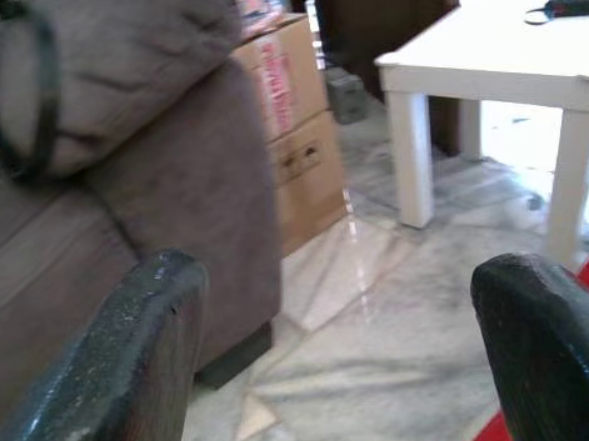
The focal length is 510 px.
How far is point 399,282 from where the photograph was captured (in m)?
0.91

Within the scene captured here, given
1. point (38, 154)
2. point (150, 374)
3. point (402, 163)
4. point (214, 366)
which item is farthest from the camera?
point (402, 163)

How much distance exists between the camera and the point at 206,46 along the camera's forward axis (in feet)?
1.74

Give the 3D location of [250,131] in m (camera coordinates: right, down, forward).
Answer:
(-0.054, -0.111, 0.641)

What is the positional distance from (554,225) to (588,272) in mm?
484

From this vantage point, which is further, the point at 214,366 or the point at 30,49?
the point at 214,366

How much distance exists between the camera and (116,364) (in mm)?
62

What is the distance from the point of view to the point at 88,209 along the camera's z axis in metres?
0.54

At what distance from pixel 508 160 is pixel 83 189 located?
36.63 inches

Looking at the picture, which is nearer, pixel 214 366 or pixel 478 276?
pixel 478 276

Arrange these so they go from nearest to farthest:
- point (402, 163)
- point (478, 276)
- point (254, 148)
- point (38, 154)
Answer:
1. point (478, 276)
2. point (38, 154)
3. point (254, 148)
4. point (402, 163)

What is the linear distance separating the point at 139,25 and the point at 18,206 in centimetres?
22.0

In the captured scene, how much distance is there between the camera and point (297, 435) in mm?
717

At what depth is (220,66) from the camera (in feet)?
1.89

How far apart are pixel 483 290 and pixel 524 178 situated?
3.557 feet

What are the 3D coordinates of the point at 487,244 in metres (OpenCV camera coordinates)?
(0.359, 0.045, 0.934)

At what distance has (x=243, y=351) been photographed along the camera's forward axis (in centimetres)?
80.1

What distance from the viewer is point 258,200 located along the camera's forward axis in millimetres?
693

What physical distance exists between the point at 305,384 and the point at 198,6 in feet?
1.81

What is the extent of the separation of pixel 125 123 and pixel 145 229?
140 millimetres

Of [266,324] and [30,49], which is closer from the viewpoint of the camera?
[30,49]

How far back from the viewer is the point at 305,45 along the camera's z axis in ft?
2.98

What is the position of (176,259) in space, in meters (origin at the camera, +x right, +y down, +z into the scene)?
(-0.021, 0.007, 0.092)
